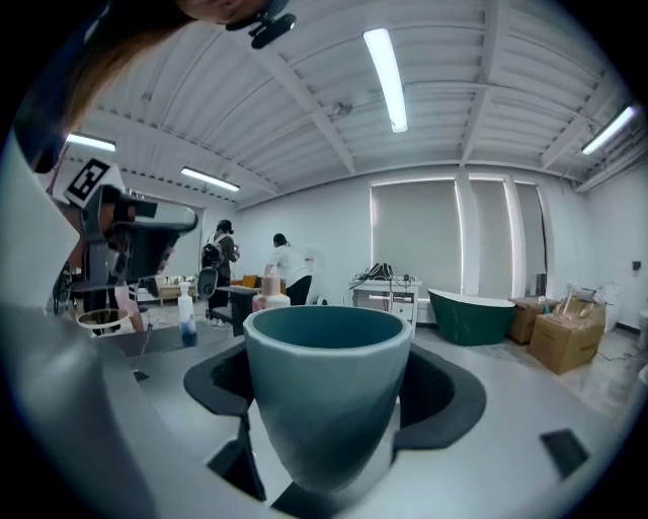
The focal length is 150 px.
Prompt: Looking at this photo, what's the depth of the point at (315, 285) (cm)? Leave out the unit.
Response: 377.1

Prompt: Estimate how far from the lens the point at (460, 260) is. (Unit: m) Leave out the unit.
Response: 2.446

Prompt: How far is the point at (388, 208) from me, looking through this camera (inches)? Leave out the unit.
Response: 121.7

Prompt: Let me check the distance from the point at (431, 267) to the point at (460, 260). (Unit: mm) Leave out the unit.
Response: 601

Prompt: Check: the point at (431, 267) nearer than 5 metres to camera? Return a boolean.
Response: True

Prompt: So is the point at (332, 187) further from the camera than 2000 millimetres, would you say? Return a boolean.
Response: True

